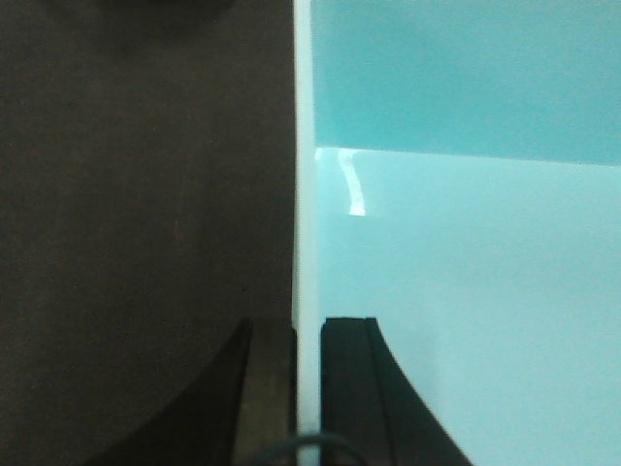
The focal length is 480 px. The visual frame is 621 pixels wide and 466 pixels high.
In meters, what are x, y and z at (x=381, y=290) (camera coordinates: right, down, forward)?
(0.038, 0.036, 0.214)

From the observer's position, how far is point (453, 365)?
0.674 ft

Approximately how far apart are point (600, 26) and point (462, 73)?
54mm

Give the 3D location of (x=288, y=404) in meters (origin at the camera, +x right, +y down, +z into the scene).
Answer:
(-0.001, 0.033, 0.082)

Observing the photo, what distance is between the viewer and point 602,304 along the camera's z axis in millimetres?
211

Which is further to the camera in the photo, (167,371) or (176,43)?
(176,43)

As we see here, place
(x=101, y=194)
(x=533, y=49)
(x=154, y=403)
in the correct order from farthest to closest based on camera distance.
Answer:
(x=101, y=194)
(x=154, y=403)
(x=533, y=49)

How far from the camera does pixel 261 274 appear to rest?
0.387 m

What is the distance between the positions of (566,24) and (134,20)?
468 millimetres

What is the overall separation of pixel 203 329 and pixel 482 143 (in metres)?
0.242

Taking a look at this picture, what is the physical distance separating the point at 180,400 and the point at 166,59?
480 mm

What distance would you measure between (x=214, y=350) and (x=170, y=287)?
0.064 m

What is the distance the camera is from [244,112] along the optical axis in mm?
475

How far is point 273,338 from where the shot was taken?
0.319 feet

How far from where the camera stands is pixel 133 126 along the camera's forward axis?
1.500 ft

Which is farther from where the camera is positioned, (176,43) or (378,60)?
(176,43)

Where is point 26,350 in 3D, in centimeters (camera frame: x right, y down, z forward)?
(-20.1, 10.4, 35.9)

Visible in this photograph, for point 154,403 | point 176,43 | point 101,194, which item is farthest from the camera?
point 176,43

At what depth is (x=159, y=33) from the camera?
52.6 centimetres

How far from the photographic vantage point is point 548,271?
0.215 m

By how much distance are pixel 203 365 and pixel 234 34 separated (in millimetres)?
356

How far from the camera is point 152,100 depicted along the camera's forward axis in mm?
476

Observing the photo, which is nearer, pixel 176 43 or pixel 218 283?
pixel 218 283
